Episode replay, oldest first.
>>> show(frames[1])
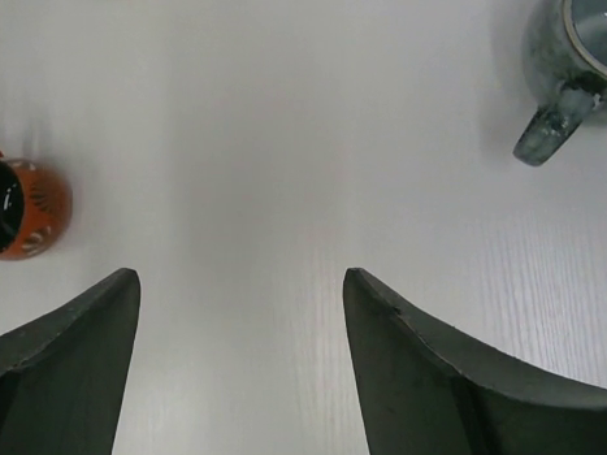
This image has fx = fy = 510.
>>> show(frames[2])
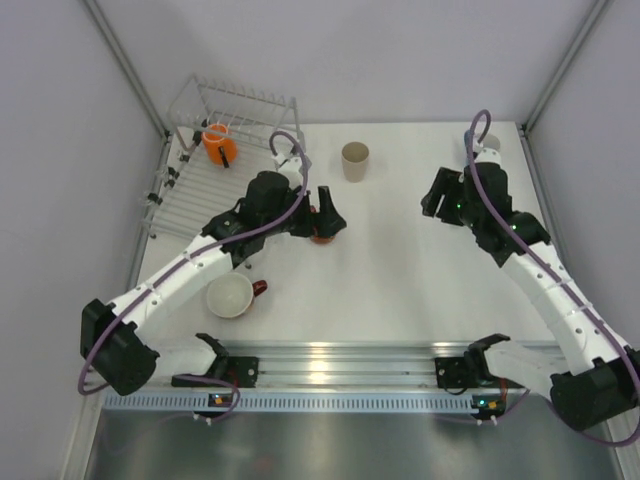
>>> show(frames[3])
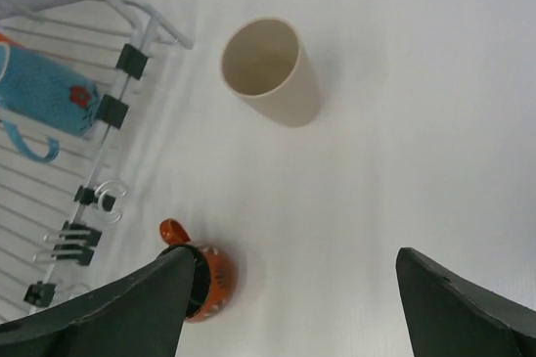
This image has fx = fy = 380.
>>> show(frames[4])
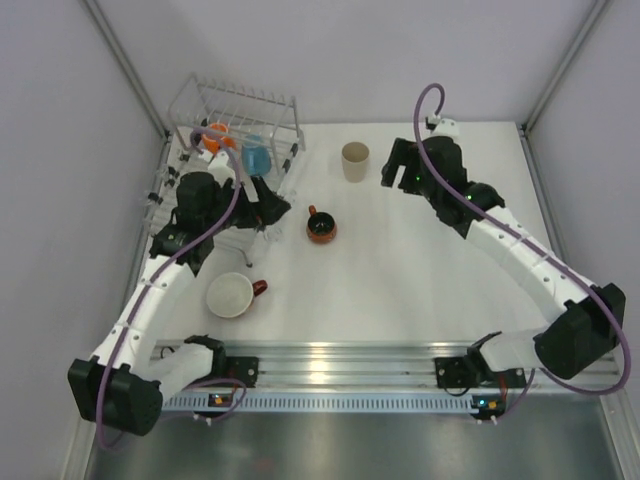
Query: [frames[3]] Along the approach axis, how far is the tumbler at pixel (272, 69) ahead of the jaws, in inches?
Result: 10.9in
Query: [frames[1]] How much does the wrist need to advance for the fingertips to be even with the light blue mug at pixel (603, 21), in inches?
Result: 7.9in
